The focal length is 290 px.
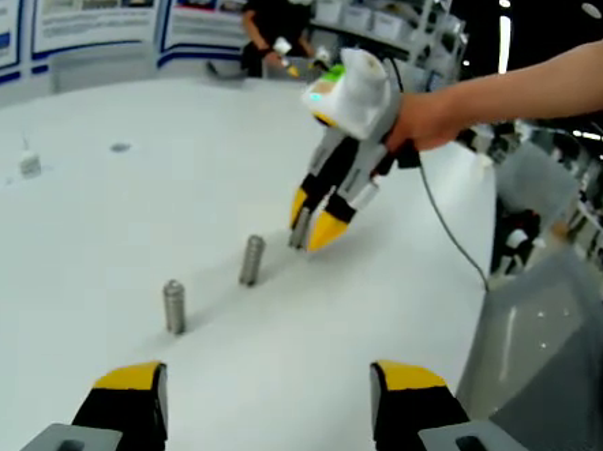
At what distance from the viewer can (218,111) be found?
69.7 cm

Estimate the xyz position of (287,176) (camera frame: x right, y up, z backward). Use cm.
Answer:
(-2.3, 8.3, -48.4)

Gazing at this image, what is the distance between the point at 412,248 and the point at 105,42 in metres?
2.193

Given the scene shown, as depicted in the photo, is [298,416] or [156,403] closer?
[156,403]

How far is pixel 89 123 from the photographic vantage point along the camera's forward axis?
1.563ft

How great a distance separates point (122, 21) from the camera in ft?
4.416

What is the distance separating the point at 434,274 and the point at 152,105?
28.90 inches

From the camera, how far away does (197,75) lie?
84.13 inches

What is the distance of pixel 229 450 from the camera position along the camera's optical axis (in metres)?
0.150

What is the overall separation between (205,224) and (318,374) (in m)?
0.212

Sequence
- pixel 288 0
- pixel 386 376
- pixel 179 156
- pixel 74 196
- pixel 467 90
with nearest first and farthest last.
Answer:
pixel 386 376 < pixel 467 90 < pixel 74 196 < pixel 179 156 < pixel 288 0

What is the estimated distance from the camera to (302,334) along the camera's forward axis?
248 millimetres

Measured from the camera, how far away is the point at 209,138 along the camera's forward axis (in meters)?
0.536

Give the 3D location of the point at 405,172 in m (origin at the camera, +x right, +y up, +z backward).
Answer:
(0.266, 0.133, -0.693)

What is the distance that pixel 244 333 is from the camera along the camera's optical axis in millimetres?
233

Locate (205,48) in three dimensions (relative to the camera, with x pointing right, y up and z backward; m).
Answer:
(-0.766, 1.518, -2.029)

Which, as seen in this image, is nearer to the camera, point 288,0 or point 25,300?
point 25,300

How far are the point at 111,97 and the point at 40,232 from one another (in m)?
0.616

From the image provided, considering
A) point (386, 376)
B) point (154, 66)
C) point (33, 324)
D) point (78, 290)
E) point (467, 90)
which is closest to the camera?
point (386, 376)

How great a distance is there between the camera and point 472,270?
0.419 m

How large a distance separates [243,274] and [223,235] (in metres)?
0.075

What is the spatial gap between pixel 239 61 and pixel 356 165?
2647mm

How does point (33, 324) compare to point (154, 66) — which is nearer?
point (33, 324)
